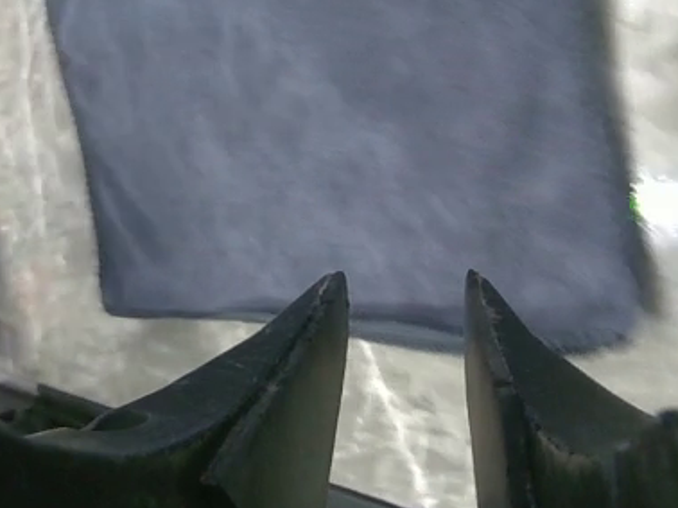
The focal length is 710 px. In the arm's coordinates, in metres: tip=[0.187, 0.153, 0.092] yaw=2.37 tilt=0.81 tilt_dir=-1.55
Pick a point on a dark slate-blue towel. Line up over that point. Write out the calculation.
Dark slate-blue towel: pixel (325, 11)
Spot straight below the gripper: (582, 190)
Error right in the picture ≈ -0.099 m
Error up in the picture ≈ 0.049 m
Picture right, in the arm's axes = (cos(yaw), sin(yaw)) = (cos(2.37), sin(2.37)) = (-0.717, 0.697)
Picture up, in the arm's axes = (-sin(yaw), cos(yaw)) = (-0.697, -0.717)
Move = error right * picture right + error up * picture up = -0.099 * (-0.717, 0.697) + 0.049 * (-0.697, -0.717) = (0.037, -0.104) m
Target = tip + move = (0.187, 0.153) + (0.037, -0.104) = (0.224, 0.049) m
Length of the move = sqrt(0.037^2 + (-0.104)^2) = 0.110 m
Lined up before moving (within 0.02 m)? 0.110 >= 0.02, so no
